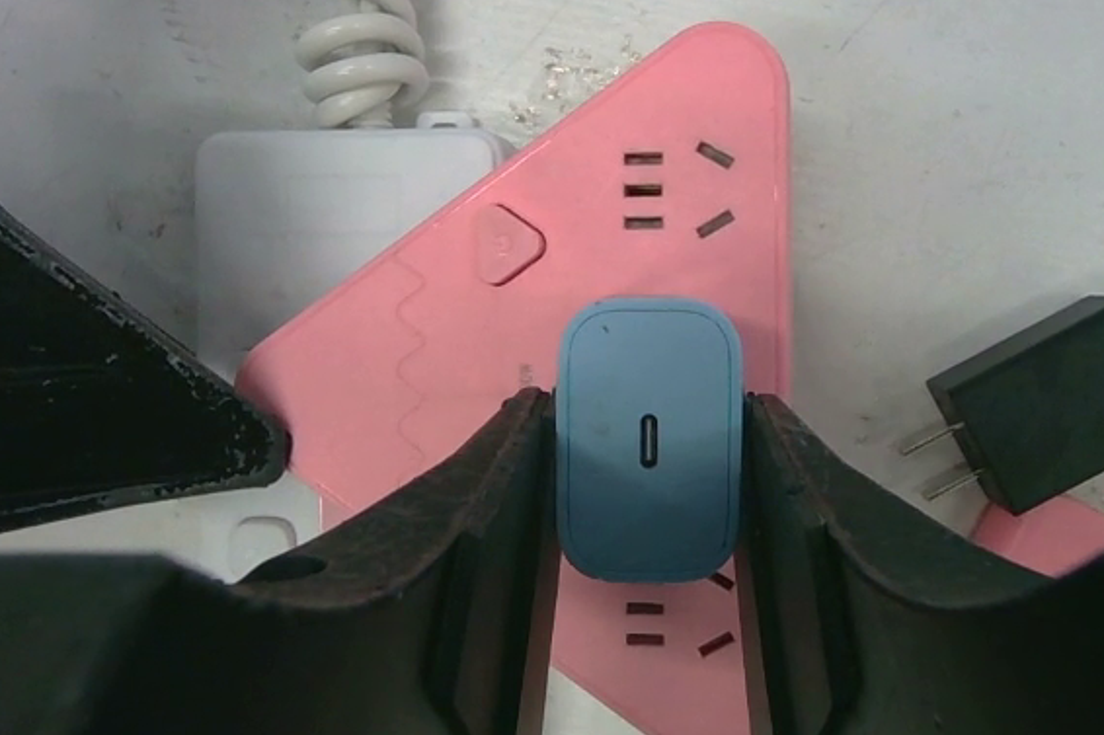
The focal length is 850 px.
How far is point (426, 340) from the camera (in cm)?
16.9
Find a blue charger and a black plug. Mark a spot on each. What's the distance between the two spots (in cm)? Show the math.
Blue charger: pixel (648, 388), depth ≈ 13.5 cm
Black plug: pixel (1062, 400), depth ≈ 19.8 cm
Difference across the image ≈ 9.7 cm
Depth difference = 19.8 - 13.5 = 6.3 cm
Total distance = sqrt(difference across the image^2 + depth difference^2) = sqrt(9.7^2 + 6.3^2) = 11.6 cm
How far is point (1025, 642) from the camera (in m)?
0.042
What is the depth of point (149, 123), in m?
0.238
